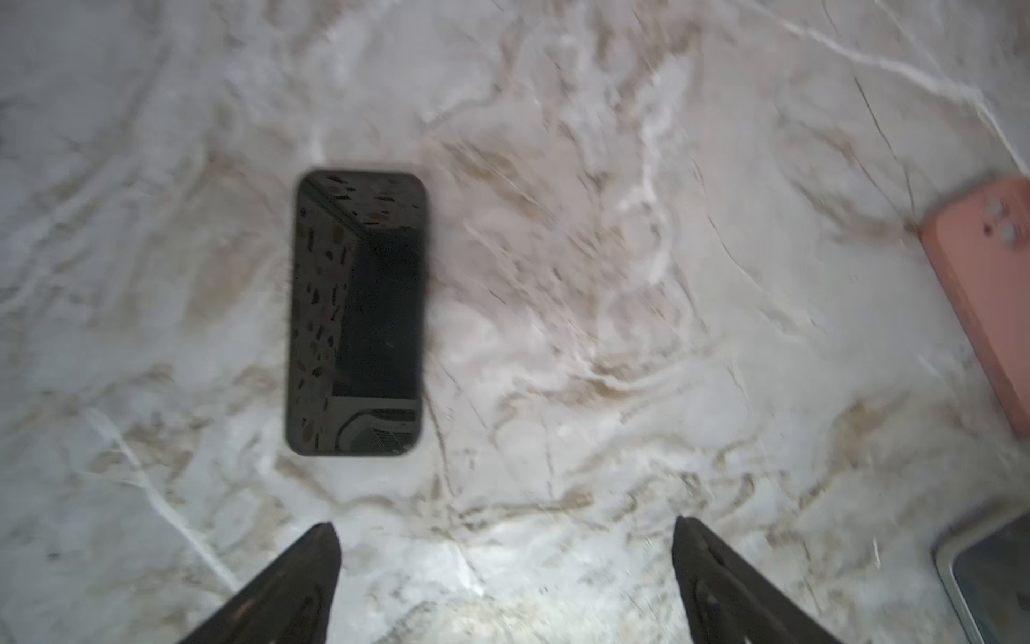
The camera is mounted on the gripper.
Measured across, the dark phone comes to 76 mm.
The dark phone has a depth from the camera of 208 mm.
